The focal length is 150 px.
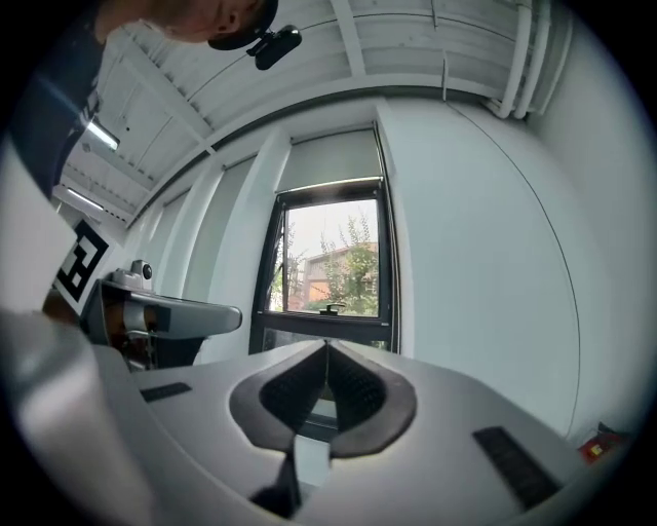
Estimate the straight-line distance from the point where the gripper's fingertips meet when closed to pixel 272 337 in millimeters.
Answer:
995

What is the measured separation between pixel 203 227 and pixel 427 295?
5.230 ft

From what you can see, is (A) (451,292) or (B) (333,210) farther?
(B) (333,210)

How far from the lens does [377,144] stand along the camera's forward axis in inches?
36.43

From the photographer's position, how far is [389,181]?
2.631ft

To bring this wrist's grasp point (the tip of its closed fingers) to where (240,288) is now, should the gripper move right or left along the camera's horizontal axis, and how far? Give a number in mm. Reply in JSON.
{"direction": "left", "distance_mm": 465}

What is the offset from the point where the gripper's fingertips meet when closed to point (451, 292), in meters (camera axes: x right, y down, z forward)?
(0.364, 0.032, 0.286)

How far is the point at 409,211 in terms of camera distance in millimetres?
500

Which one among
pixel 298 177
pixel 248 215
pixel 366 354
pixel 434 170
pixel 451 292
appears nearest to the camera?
pixel 366 354

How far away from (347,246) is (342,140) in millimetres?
868

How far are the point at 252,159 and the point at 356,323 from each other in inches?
64.84

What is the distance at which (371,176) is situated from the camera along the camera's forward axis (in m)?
0.846

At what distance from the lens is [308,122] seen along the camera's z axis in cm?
103.0

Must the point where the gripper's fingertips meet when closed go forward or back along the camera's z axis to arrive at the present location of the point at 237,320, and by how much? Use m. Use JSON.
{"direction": "forward", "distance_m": 0.026}

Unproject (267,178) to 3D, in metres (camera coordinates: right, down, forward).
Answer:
(-0.433, -0.577, 0.918)

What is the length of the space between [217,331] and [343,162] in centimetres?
112.0

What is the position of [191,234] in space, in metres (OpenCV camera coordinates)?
(-1.183, -0.246, 1.028)

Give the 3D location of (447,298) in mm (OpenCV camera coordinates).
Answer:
(341, 102, 391)

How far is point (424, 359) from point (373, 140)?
1340 millimetres

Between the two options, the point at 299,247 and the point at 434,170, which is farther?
the point at 299,247

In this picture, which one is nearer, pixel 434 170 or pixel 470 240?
pixel 470 240

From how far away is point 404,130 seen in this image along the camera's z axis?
0.650m

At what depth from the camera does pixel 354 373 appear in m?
0.074

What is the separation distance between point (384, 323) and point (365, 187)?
78.4cm

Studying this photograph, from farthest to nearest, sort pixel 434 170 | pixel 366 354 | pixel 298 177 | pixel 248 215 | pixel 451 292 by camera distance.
1. pixel 298 177
2. pixel 248 215
3. pixel 434 170
4. pixel 451 292
5. pixel 366 354

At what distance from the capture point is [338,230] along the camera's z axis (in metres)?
1.000

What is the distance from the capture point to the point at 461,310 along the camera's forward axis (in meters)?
0.369
